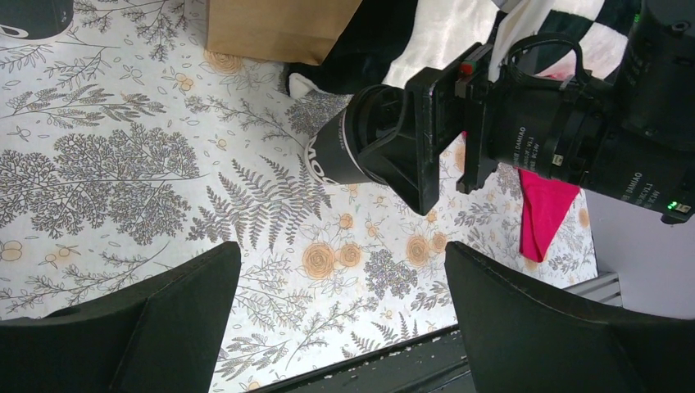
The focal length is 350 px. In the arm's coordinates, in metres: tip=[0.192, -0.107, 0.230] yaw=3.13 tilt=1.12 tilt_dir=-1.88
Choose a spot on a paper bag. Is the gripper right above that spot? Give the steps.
Paper bag: at (281, 30)
Going straight down, the gripper lands at: (222, 250)
Gap right in the picture ≈ 0.025 m
Gap up in the picture ≈ 0.202 m
Picture right, in the arm's axes = (cos(yaw), sin(yaw)) = (cos(3.13), sin(3.13)) = (-1.000, 0.012)
Picture up, in the arm's axes = (-sin(yaw), cos(yaw)) = (-0.012, -1.000)
Move = gap right * picture right + gap up * picture up = 0.025 * (-1.000, 0.012) + 0.202 * (-0.012, -1.000) = (-0.027, -0.202) m
Goal = tip + move = (0.192, -0.107) + (-0.027, -0.202) = (0.165, -0.309) m
Distance to move = sqrt((-0.027)^2 + (-0.202)^2) = 0.204 m
Lined up (within 0.02 m)? 0.204 >= 0.02, so no
